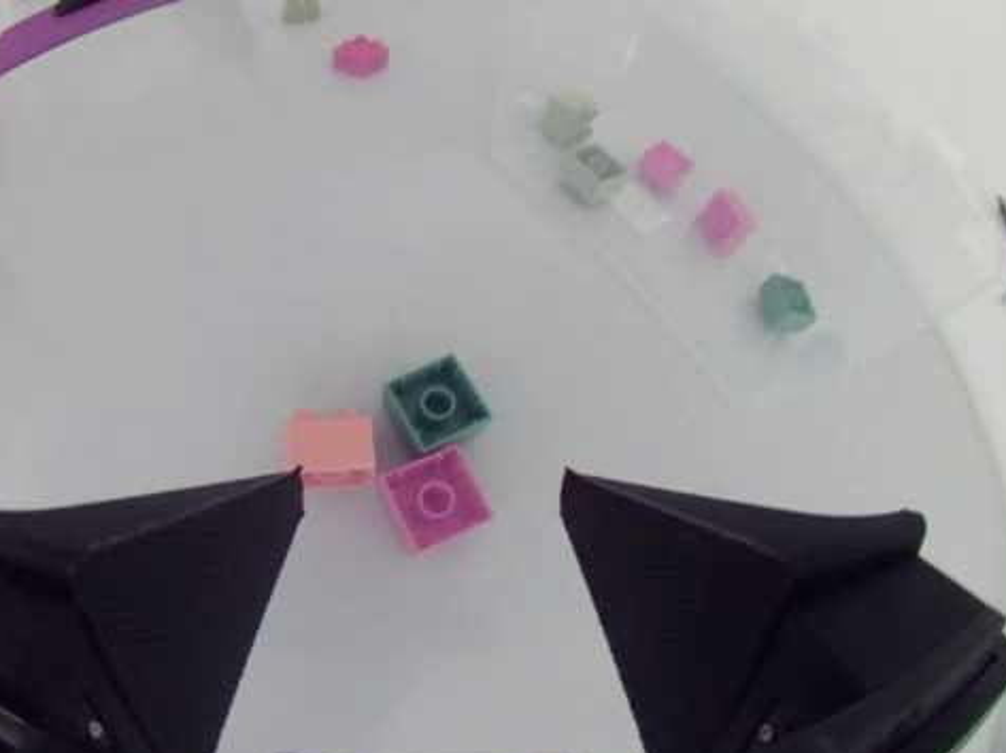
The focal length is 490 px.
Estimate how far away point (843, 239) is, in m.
0.352
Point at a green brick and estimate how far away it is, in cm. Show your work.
Pixel: (437, 407)
Edges: (417, 368), (453, 440)
Span in the image = √((453 − 417)² + (440 − 368)²) = 80 px
Real span ≈ 3.2 cm
Depth = focal length × real span / span in the image = 490 × 3.2 / 80 = 19.6 cm
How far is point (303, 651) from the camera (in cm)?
15.2
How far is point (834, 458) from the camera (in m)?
0.227
